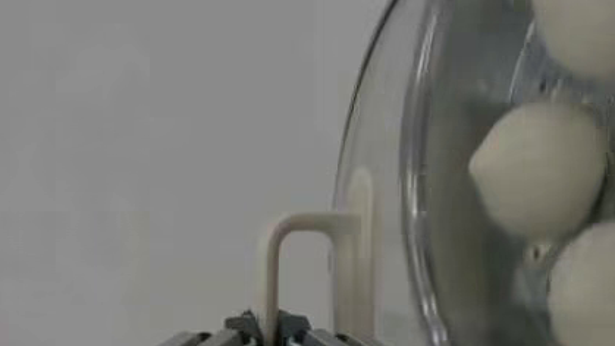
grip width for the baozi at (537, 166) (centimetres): 6.0
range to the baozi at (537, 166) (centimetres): 24.3
